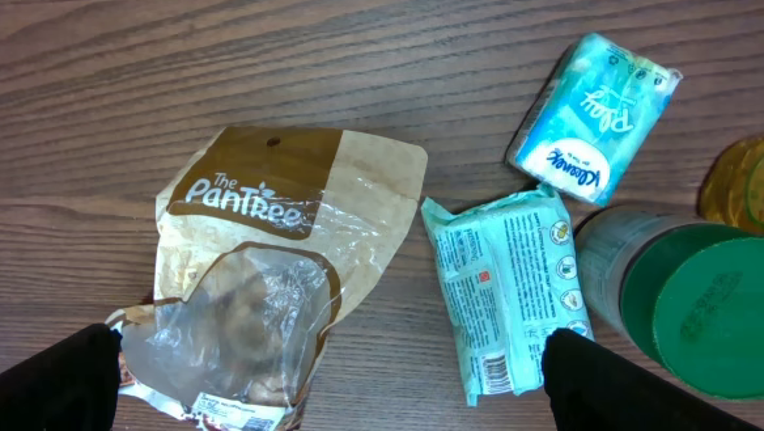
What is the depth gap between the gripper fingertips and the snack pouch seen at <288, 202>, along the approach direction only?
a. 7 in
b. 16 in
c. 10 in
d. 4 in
d
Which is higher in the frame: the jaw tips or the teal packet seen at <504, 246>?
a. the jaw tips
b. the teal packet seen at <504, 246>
b
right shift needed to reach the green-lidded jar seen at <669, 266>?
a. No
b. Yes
b
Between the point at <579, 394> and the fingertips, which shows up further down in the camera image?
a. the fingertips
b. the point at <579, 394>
b
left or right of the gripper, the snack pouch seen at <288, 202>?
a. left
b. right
a
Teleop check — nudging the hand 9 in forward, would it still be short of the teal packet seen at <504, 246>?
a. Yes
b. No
b
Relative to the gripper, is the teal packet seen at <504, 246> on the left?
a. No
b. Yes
a
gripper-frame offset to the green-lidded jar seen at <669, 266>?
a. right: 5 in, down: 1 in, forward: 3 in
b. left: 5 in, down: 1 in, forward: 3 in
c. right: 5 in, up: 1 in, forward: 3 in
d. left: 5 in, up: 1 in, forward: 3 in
a
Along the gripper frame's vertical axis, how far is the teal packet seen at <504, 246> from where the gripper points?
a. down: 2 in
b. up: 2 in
a
